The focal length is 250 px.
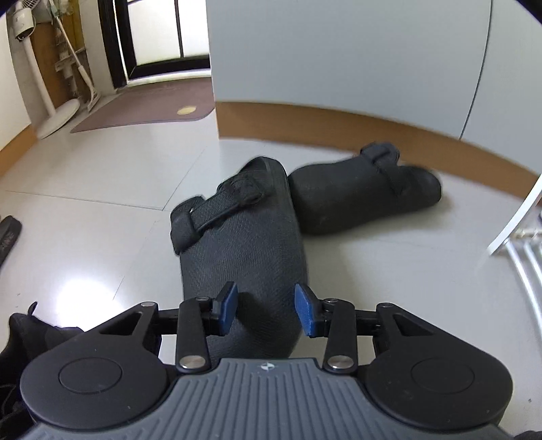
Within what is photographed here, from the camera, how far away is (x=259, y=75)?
380 millimetres

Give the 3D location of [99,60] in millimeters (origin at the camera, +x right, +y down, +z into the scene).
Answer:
(-795, -795, 775)

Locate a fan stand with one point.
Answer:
[58, 118]

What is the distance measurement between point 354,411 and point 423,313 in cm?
27.4

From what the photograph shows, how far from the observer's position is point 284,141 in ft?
1.595

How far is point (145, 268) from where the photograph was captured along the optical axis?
0.973 feet

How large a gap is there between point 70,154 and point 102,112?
326 millimetres

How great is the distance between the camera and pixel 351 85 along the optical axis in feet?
1.184

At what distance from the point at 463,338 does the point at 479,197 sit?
343mm

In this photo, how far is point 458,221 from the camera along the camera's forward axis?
1.151 ft

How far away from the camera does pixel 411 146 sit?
0.419 metres

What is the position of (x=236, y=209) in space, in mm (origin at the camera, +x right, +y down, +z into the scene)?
(-25, -15, 194)

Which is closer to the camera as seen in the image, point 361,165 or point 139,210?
point 361,165

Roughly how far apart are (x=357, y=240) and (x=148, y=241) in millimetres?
291

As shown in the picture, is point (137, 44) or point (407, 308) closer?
point (407, 308)

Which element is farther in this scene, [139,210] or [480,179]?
[480,179]

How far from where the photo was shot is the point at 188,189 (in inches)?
15.79

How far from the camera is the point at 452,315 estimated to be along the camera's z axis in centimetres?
24.2
